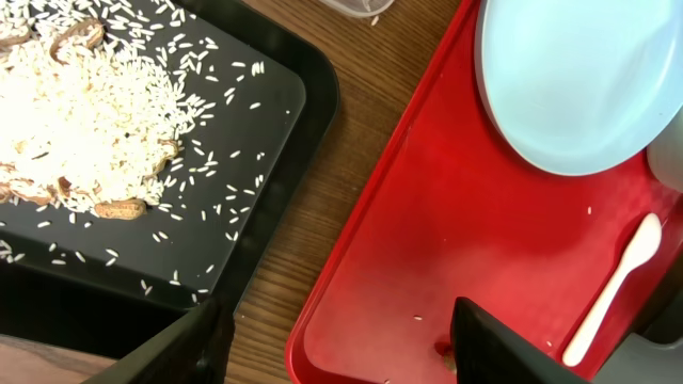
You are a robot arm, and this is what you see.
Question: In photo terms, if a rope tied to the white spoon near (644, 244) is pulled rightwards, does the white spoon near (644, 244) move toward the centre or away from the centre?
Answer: away from the centre

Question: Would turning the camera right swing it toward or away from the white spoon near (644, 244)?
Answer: toward

